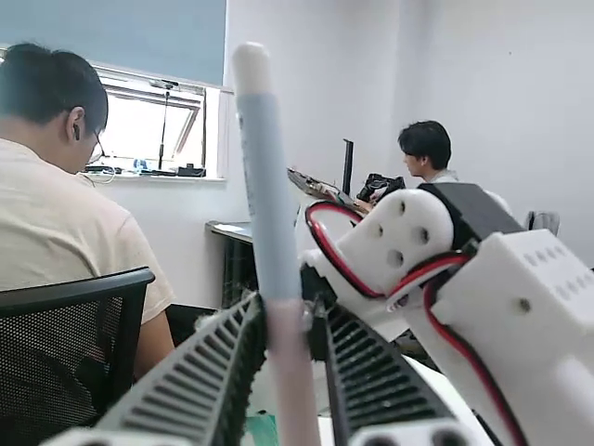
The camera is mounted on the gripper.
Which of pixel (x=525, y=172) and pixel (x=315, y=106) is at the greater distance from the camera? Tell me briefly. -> For pixel (x=525, y=172) versus pixel (x=315, y=106), the deeper object is pixel (x=315, y=106).
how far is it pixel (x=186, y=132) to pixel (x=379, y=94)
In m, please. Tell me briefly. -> Measured point to point, pixel (x=186, y=132) and pixel (x=379, y=94) are 1.58 m apart.
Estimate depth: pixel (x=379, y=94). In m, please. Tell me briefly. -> From the viewpoint of this photo, pixel (x=379, y=94) is 3.34 m away.
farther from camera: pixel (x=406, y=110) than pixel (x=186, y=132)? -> yes
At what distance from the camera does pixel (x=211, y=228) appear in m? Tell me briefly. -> Along the camera's viewing axis, pixel (x=211, y=228) is 2.67 m out.
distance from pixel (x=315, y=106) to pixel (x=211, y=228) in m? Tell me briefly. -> Straight-line distance, pixel (x=315, y=106) to pixel (x=211, y=228): 1.20 m.
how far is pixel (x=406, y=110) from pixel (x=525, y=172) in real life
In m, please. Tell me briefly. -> The direct distance between pixel (x=525, y=172) and pixel (x=406, y=110) works out to 1.06 m.
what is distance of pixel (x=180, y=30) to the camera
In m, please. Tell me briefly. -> The distance from the camera to pixel (x=180, y=30) is 2.45 m.
